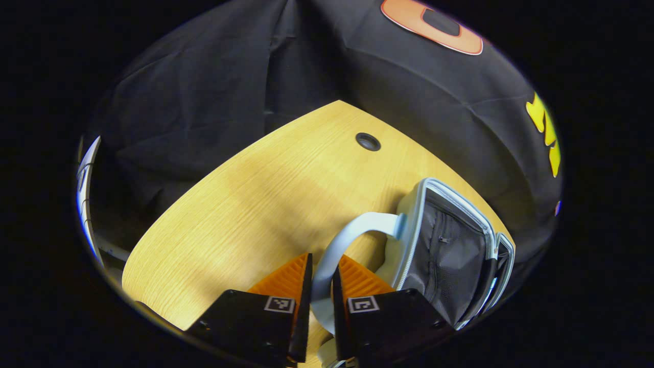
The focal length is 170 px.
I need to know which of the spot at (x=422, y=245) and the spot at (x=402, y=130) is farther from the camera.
the spot at (x=402, y=130)
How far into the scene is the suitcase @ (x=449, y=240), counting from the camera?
15.9 cm
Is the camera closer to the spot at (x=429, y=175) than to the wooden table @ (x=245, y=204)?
no
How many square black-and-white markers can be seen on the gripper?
There are two square markers on the gripper.
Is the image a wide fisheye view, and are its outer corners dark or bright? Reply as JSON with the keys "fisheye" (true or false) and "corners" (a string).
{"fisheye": true, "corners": "dark"}
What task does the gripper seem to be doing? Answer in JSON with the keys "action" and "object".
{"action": "gripping or handling by the handle", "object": "pale blue-grey case with a dark interior"}
